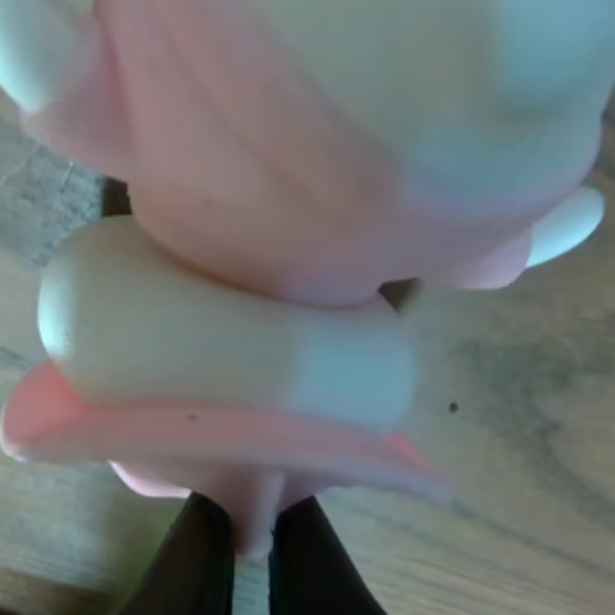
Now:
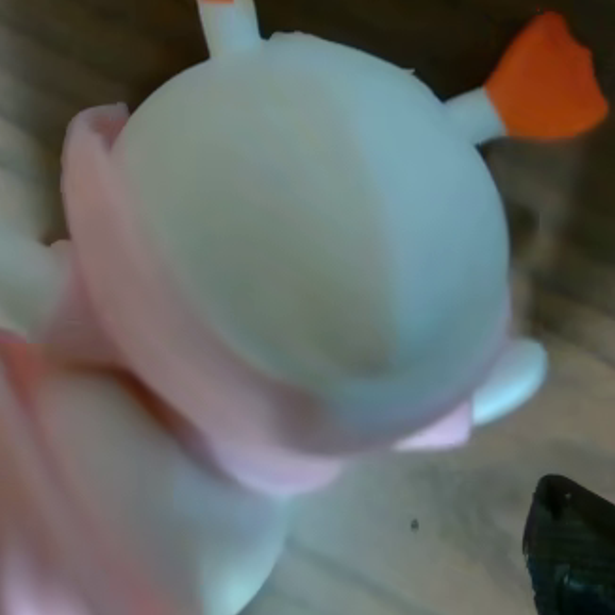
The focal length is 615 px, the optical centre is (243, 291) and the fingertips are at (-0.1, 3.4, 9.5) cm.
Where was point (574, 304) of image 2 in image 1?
out of view
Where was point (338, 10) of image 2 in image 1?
out of view
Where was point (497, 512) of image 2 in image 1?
[541, 394]
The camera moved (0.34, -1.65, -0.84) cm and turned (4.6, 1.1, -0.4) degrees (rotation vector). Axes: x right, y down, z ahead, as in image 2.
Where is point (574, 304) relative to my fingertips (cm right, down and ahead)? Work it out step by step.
Same point in image 1: out of view, so can't triangulate
Estimated depth ≈ 10.4 cm
Right of the camera = (x - centre x) · depth / focal length = (574 - 243) · 10.4 / 615 = 5.6 cm
Down from the camera = (y - centre y) · depth / focal length = (304 - 291) · 10.4 / 615 = 0.2 cm
Offset = (right, down, depth) - fingertips = (5.6, 0.2, 10.4) - (-0.1, 3.4, 9.5) = (5.7, -3.2, 0.9) cm
Would closing now pinch that exact spot? no
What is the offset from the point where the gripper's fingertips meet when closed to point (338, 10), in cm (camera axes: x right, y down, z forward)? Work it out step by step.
Same point in image 1: out of view, so can't triangulate
Estimated depth ≈ 8.5 cm
Right of the camera = (x - centre x) · depth / focal length = (338 - 243) · 8.5 / 615 = 1.3 cm
Down from the camera = (y - centre y) · depth / focal length = (10 - 291) · 8.5 / 615 = -3.9 cm
Offset = (right, down, depth) - fingertips = (1.3, -3.9, 8.5) - (-0.1, 3.4, 9.5) = (1.4, -7.3, -1.0) cm
Would closing now pinch that exact spot? no
